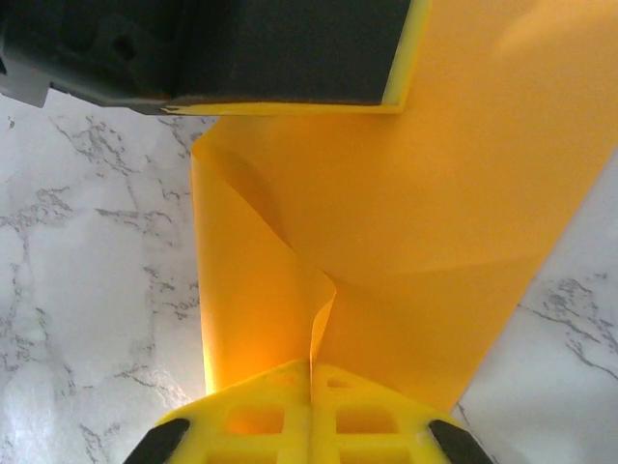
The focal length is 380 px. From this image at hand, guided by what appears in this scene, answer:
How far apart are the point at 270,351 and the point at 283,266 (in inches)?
0.89

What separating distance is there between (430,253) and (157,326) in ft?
0.260

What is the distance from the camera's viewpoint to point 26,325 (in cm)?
12.2

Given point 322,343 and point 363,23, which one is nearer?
point 363,23

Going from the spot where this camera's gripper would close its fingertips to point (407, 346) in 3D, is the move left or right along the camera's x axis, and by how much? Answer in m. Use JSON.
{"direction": "right", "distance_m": 0.023}

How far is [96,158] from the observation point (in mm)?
130

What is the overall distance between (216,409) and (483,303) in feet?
0.210

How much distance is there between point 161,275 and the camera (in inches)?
4.49

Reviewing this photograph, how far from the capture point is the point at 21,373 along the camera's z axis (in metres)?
0.118

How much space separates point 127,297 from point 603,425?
0.125m

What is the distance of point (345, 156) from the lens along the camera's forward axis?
0.106 m

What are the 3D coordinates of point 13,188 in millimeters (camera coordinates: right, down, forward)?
(-107, -17, 136)

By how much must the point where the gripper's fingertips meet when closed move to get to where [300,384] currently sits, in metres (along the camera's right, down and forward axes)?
(-0.002, -0.006, -0.016)

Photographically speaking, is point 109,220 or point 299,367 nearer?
point 299,367

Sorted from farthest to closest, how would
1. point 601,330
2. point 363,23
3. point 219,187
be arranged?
point 219,187
point 601,330
point 363,23

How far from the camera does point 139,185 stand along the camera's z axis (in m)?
0.123

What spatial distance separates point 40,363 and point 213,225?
71mm

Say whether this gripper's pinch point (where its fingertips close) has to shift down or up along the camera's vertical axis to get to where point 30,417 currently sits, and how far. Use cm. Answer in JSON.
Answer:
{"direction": "down", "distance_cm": 1.9}

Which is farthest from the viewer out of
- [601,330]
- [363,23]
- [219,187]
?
[219,187]

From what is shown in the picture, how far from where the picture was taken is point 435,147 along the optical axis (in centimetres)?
10.0

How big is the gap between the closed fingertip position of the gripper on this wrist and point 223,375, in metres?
0.025

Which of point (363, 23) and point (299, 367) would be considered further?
point (299, 367)

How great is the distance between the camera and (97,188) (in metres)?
0.127

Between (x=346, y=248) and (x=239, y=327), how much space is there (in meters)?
0.036

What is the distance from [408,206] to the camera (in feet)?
0.325

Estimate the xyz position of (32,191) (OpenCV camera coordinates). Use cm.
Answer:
(-9.8, -1.5, 13.3)

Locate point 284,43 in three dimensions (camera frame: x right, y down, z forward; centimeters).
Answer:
(-0.4, -2.8, 5.4)
